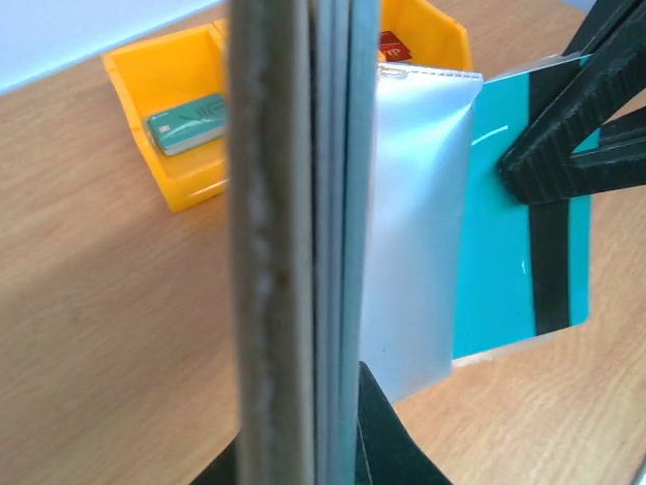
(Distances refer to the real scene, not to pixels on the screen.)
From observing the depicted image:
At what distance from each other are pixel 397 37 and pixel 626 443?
1.572ft

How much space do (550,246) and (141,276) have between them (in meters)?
0.33

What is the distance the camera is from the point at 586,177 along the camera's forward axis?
4.12 inches

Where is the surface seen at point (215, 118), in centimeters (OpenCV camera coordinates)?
(-11.8, -13.6, 44.1)

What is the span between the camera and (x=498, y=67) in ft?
1.75

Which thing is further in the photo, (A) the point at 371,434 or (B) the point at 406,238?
(B) the point at 406,238

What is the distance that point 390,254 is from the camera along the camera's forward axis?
4.46 inches

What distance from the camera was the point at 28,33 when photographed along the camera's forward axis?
485 millimetres

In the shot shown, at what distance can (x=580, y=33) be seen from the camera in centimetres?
10.5

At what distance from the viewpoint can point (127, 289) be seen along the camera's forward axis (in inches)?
13.74

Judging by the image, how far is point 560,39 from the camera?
1.882 feet

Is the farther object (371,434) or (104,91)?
(104,91)

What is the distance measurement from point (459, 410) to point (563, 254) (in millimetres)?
223

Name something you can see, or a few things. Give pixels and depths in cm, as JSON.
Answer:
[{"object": "teal credit card", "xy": [516, 213], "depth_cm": 11.5}, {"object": "sleeve", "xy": [418, 224], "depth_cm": 11.2}, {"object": "holder", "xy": [295, 234], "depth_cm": 5.6}]

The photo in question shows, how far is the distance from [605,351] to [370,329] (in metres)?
0.32

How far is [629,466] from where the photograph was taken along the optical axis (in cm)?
29.0

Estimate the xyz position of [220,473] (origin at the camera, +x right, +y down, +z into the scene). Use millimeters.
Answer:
(-14, 31, 53)

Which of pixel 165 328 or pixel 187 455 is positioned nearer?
pixel 187 455
